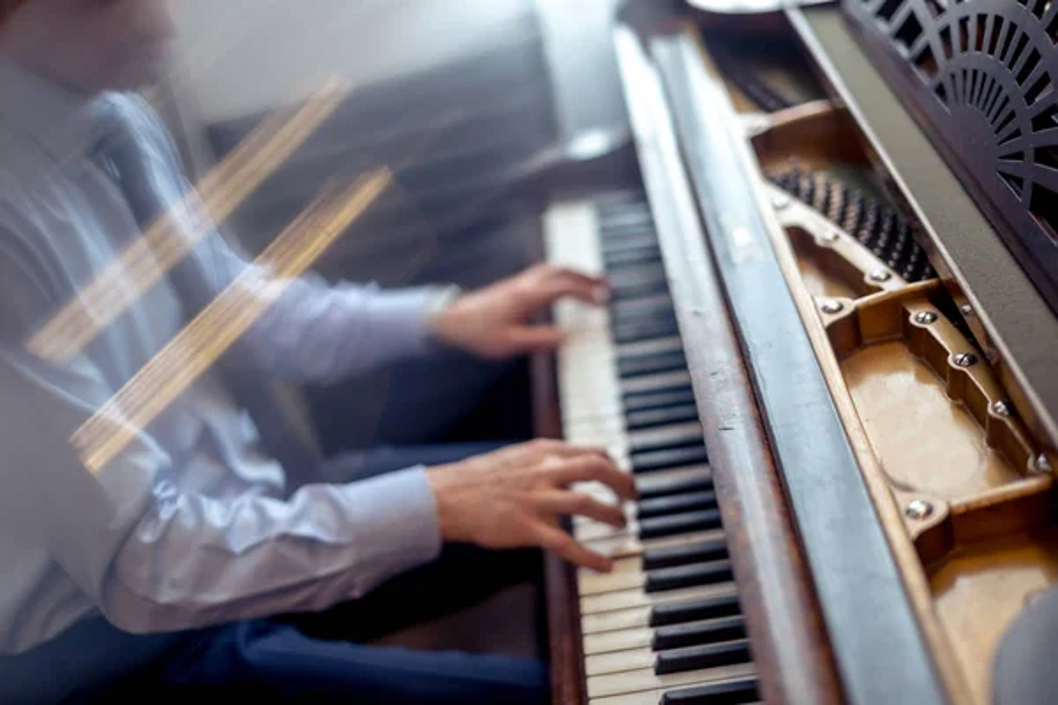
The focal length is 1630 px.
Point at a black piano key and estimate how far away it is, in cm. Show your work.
Location: (702, 658)
Endpoints: (655, 665), (748, 649)
Size in the image = sqrt((748 - 655)**2 + (665 - 649)**2) = 94 px
Real size ~ 7.9 cm
Distance from the camera = focal length * real size / size in the image = 1630 * 7.9 / 94 = 137.0 cm
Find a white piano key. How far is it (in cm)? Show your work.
Location: (660, 681)
Endpoints: (588, 688), (755, 670)
Size in the image = sqrt((755 - 588)**2 + (688 - 670)**2) = 168 px
Real size ~ 14.1 cm
Distance from the camera = focal length * real size / size in the image = 1630 * 14.1 / 168 = 136.8 cm
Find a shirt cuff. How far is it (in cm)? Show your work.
Location: (394, 524)
Endpoints: (385, 580), (399, 471)
Size in the image = sqrt((399 - 385)**2 + (580 - 471)**2) = 110 px
Real size ~ 10.0 cm
Distance from the camera = focal length * real size / size in the image = 1630 * 10.0 / 110 = 148.2 cm
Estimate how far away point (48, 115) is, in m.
1.411
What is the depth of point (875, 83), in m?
1.539
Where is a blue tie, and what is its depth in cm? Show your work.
Location: (198, 298)
Endpoints: (103, 118), (304, 482)
Size in the image = sqrt((304 - 103)**2 + (482 - 118)**2) = 416 px
Real size ~ 40.3 cm
Distance from the camera = focal length * real size / size in the image = 1630 * 40.3 / 416 = 157.9 cm
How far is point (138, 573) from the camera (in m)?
1.400
